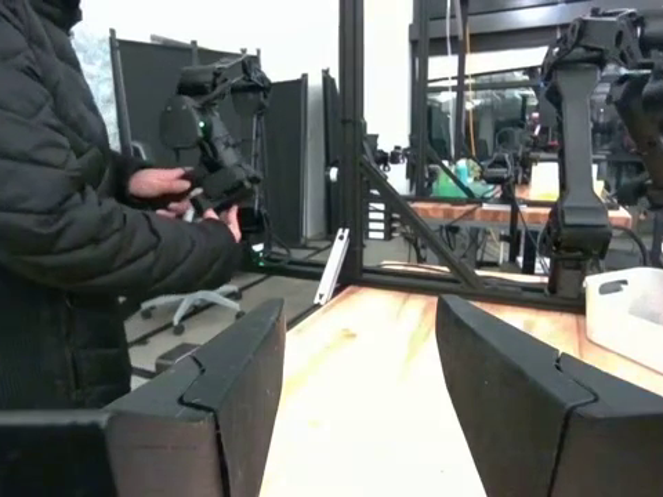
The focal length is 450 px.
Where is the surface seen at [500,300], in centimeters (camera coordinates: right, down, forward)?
(27.5, 8.4, 72.9)

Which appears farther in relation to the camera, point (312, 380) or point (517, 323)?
point (517, 323)

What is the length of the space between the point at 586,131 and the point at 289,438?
0.603m

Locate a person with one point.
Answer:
(39, 206)

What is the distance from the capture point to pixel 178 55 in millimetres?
3198

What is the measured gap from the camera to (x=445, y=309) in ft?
0.335

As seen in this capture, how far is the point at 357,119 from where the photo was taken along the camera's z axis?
2.532 feet

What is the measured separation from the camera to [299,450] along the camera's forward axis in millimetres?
392

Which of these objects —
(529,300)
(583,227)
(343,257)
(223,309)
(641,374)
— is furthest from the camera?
(223,309)

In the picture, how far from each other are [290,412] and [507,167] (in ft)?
5.721

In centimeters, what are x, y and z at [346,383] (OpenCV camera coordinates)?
(1.6, 15.0, 50.1)

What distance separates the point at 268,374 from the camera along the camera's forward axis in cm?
8.6

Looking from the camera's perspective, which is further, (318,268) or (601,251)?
(318,268)

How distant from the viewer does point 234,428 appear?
0.065 metres

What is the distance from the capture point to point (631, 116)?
48.0 cm

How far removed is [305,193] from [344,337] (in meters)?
3.210

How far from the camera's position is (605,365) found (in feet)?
1.732

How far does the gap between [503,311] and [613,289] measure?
15.3cm
